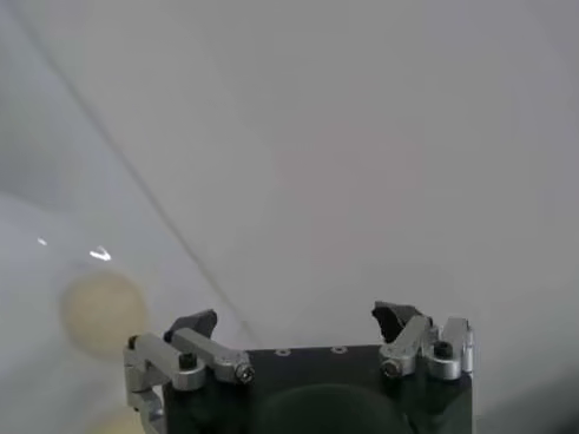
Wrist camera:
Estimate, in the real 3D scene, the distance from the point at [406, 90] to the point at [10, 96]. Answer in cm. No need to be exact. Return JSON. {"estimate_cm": 51}
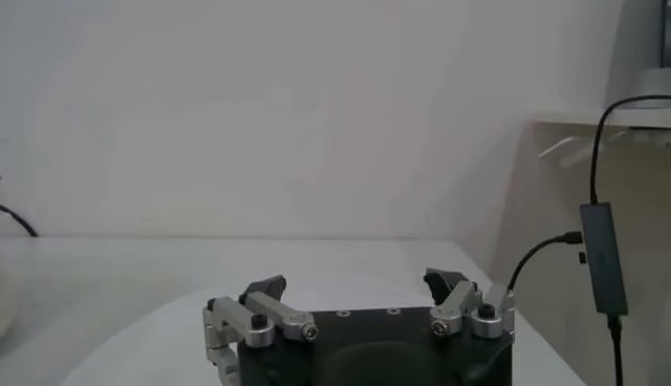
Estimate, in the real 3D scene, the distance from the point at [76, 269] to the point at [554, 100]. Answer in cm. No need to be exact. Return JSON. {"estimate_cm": 74}
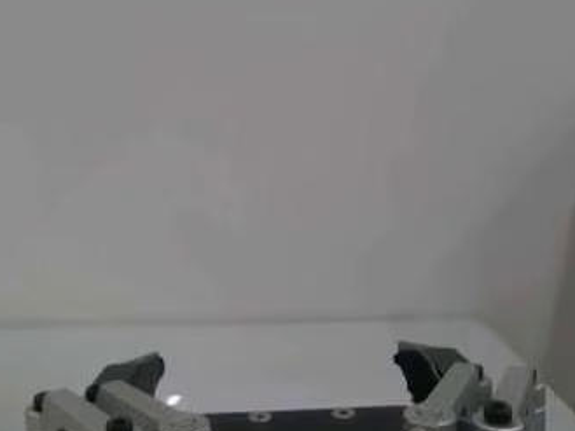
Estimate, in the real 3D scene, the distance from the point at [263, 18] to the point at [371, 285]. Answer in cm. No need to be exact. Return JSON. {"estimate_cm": 27}
